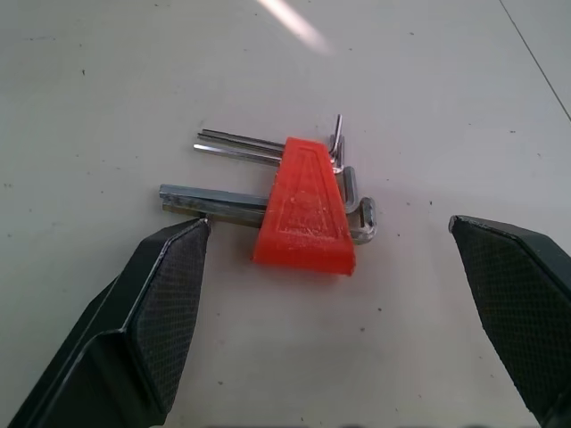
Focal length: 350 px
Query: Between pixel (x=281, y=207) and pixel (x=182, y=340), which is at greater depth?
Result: Pixel (x=281, y=207).
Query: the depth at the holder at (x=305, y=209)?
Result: 102 millimetres.
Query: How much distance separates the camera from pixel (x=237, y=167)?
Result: 114 millimetres.
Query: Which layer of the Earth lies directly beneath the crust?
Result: The mantle
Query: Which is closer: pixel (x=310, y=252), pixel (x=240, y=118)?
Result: Pixel (x=310, y=252).
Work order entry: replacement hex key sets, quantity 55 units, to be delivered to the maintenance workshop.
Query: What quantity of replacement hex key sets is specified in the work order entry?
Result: 55 units
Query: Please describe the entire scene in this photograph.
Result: A set of metal hex keys held in a red plastic holder rests on a pale, flat surface marked with small dark specks. Two black gripper fingers with textured inner faces extend into view from the lower left and the right. A streak of light falls on the surface near the top, and a thin dark line crosses the upper right corner.
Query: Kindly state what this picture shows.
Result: The picture shows a set of metal hex keys in a red plastic holder lying on a pale surface between two black gripper fingers.
